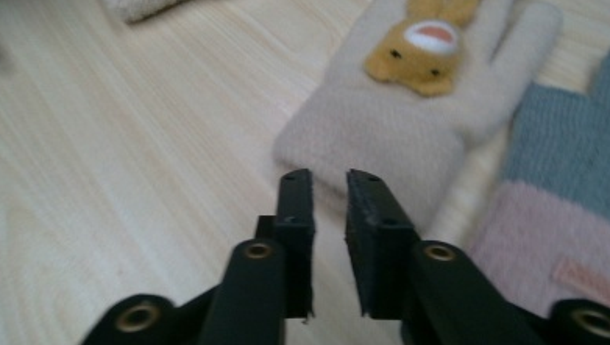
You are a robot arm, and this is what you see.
From where this photo was taken, how far away is the grey-pink glove at (563, 195)? Answer in millimeters. Tell me briefly.

136 millimeters.

From where this photo was taken, how far away is pixel (145, 277)? Answer in millimeters. Tell me briefly.

139 millimeters.

From where this photo was taken, how far away is pixel (138, 47)? Answer in millimeters. Tell me briefly.

197 millimeters.

From where this photo was taken, how far away is pixel (145, 256)? Answer in millimeters. Tell me briefly.

143 millimeters.

